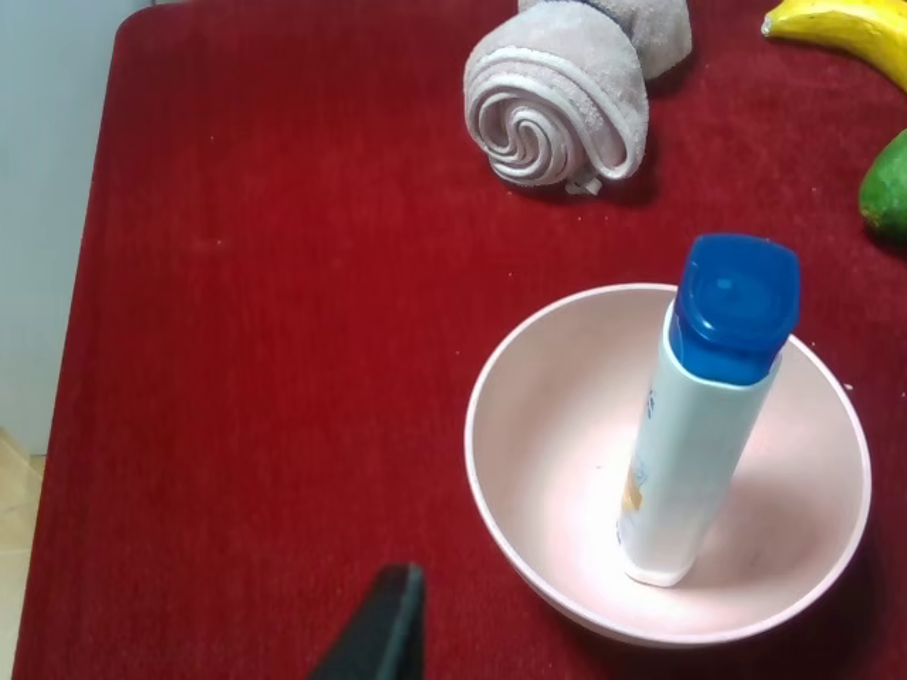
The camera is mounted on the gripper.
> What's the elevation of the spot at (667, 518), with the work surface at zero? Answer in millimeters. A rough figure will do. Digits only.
59
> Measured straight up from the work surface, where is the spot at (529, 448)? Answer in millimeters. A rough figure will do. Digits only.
20
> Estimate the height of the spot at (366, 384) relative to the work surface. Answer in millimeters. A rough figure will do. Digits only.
0
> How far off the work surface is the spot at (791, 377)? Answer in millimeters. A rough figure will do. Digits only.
54
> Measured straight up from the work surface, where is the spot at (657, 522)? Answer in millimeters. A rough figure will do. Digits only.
54
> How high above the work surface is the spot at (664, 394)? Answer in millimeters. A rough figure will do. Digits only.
120
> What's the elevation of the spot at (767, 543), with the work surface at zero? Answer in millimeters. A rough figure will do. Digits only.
19
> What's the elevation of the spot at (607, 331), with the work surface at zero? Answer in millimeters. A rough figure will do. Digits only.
42
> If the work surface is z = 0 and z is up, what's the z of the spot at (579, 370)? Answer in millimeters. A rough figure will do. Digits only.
27
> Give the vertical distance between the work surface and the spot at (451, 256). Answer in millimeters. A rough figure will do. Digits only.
0
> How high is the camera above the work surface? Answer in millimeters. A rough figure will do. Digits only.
343
